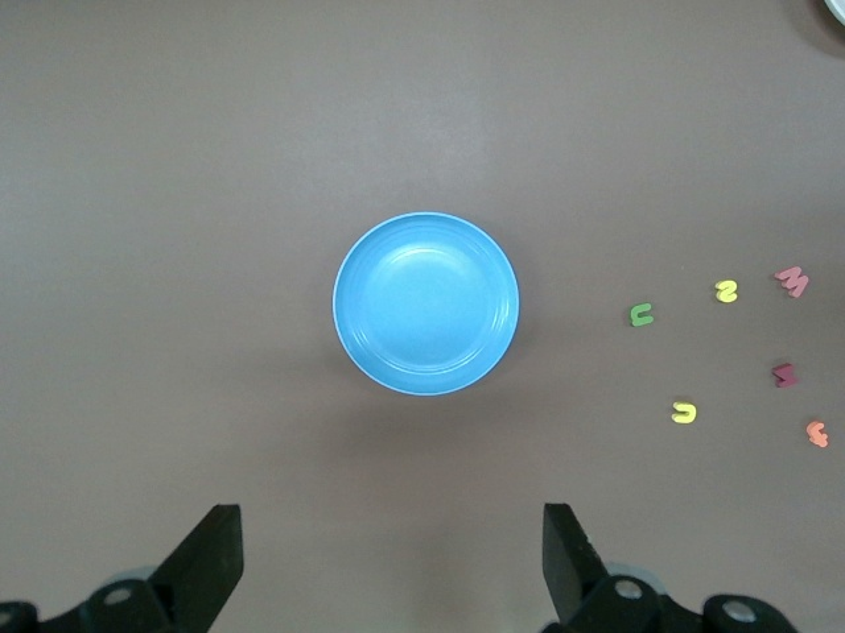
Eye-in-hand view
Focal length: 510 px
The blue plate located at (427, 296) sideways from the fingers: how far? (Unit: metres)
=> 0.010m to the right, more or less.
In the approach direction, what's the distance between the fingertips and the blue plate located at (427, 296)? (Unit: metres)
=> 0.404m more.
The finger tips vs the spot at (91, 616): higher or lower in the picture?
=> In the picture, the finger tips appear higher than the spot at (91, 616).
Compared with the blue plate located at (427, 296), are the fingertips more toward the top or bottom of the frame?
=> The fingertips are nearer the bottom of the frame than the blue plate located at (427, 296).
